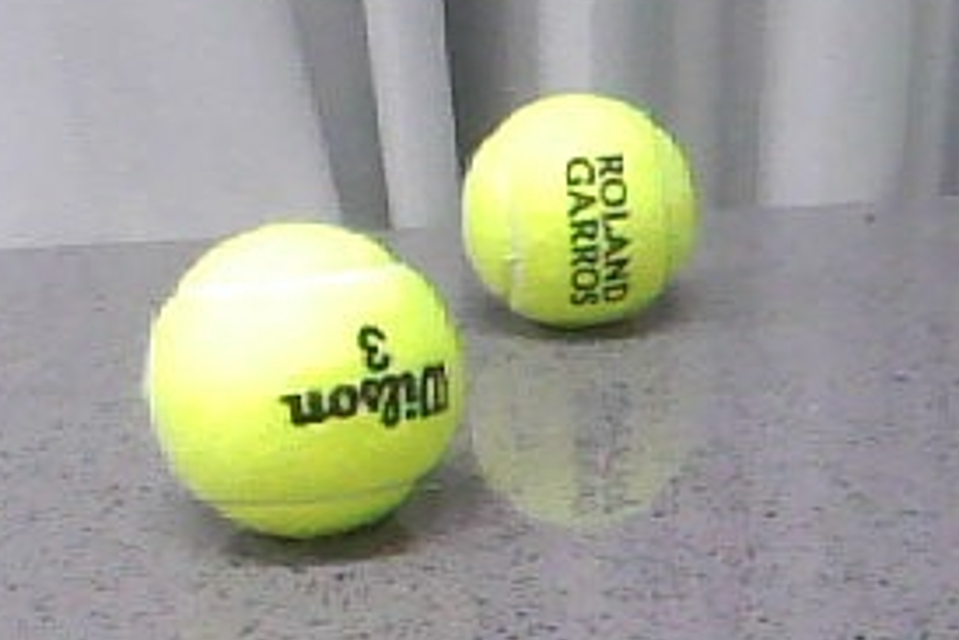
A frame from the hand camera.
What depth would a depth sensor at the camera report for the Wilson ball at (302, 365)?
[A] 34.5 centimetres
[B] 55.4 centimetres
[A]
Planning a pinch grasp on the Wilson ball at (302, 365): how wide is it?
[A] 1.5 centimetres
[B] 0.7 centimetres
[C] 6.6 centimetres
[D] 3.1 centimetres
[C]
